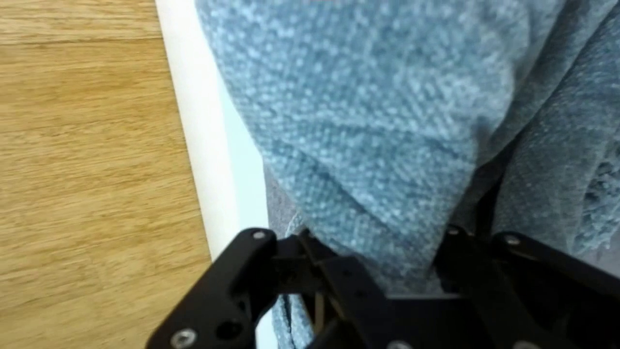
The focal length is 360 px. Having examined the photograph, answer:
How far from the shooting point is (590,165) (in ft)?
0.444

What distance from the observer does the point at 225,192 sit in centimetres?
46.3

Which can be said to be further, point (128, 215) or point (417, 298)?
point (128, 215)

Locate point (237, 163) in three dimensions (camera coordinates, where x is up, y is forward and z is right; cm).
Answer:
(1.6, 41.2, -8.7)

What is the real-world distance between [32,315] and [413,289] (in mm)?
991

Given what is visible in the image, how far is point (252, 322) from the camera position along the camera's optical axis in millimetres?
86

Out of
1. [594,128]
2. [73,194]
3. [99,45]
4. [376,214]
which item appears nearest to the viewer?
[376,214]

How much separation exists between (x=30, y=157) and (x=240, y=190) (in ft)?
1.633

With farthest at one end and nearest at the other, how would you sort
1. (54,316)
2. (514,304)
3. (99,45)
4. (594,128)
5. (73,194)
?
(54,316) > (73,194) > (99,45) > (594,128) > (514,304)

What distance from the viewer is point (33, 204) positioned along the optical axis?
699 millimetres

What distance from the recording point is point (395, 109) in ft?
0.320

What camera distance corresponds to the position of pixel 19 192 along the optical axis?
68.0 cm

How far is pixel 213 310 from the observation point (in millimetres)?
88

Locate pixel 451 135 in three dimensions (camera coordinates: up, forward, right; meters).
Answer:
(0.011, 0.100, 0.039)

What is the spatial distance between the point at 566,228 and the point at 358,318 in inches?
4.17

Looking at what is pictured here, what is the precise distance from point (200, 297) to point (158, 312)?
99.3 centimetres

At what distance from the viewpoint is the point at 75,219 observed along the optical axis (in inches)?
29.39

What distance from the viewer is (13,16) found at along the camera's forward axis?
0.551 meters

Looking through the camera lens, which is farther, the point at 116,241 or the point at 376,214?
the point at 116,241

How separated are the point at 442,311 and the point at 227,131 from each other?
34.5 cm

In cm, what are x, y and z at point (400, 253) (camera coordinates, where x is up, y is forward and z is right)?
(-2.4, 11.0, 2.7)

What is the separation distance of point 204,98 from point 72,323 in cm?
76.5
